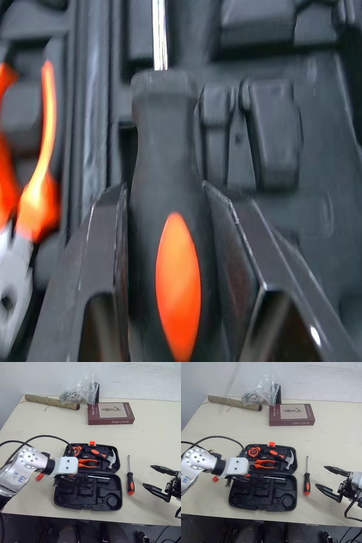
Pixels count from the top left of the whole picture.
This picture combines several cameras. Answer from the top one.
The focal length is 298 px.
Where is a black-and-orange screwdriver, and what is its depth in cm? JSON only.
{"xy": [175, 279], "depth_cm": 7.1}
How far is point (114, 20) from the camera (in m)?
0.127
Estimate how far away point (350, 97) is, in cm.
12.5
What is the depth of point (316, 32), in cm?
12.6
